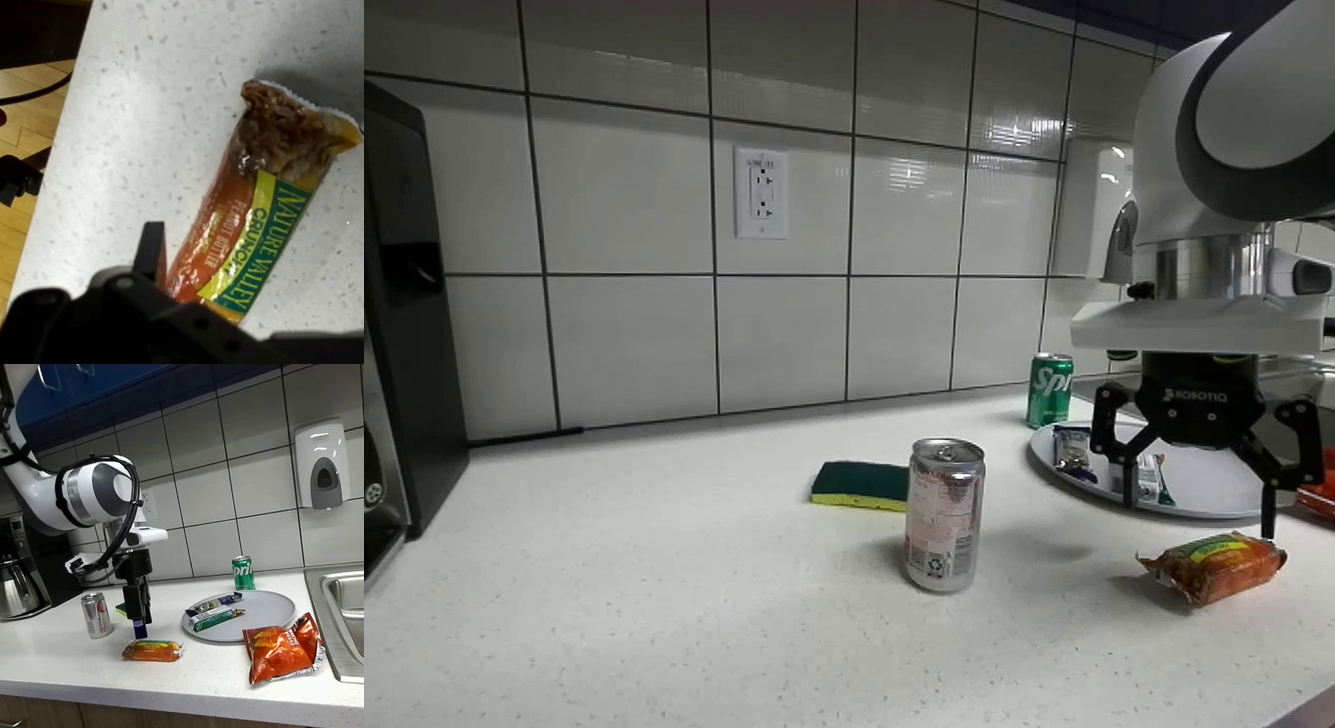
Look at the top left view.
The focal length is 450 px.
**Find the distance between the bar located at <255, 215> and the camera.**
I'd say 0.186 meters.

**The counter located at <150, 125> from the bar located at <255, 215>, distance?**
0.066 meters

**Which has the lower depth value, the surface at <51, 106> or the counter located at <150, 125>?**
The counter located at <150, 125> is in front.

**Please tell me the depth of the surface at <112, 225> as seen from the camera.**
I'd say 0.228 meters.

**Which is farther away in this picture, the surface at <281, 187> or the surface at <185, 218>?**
That would be the surface at <185, 218>.

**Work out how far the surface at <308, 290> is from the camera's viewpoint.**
Estimated at 0.222 meters.

